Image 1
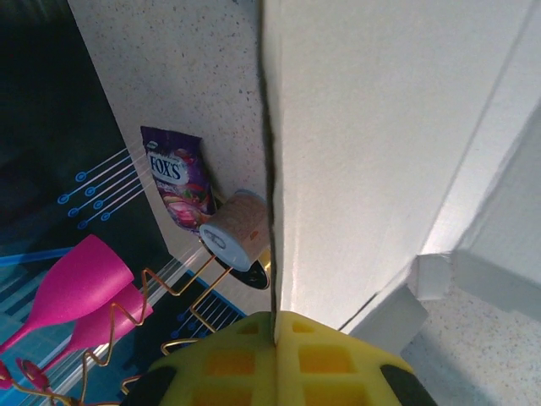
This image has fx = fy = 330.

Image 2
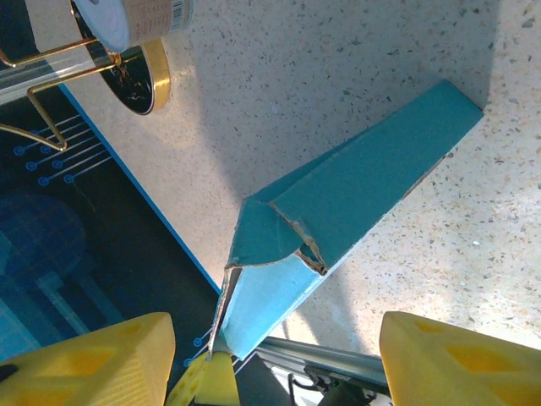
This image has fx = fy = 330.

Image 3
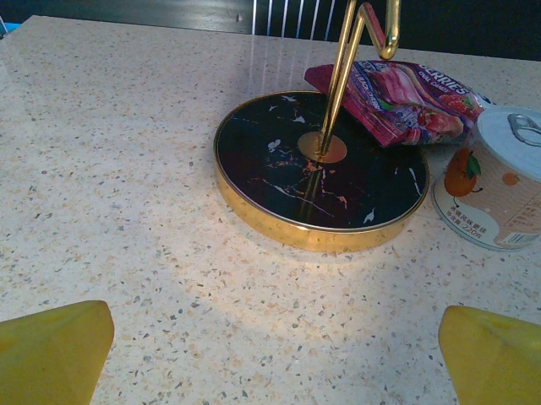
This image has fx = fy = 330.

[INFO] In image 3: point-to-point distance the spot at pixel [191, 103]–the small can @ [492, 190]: 24.2 cm
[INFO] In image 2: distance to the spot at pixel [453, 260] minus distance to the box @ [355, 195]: 11.1 cm
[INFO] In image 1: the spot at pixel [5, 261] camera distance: 48.7 cm
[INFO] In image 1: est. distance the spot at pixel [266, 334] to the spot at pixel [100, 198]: 57.4 cm
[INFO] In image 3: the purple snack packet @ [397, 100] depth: 26.5 cm
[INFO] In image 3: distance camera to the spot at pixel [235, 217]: 21.4 cm
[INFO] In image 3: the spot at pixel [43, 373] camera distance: 6.8 cm
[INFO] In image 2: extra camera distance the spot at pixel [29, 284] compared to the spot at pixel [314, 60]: 38.0 cm
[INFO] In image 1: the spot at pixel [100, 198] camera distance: 56.7 cm
